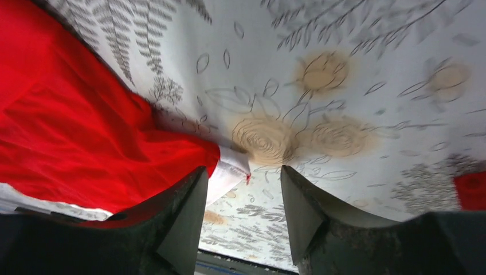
Is the tool tip left of the red cloth near <88, 157>? Answer yes or no.
Answer: No.
how far forward must the claw go to be level with the red cloth near <88, 157>
Give it in m. Reply in plain English.
Answer: To be level with the red cloth near <88, 157>, the gripper must still advance 0.040 meters.
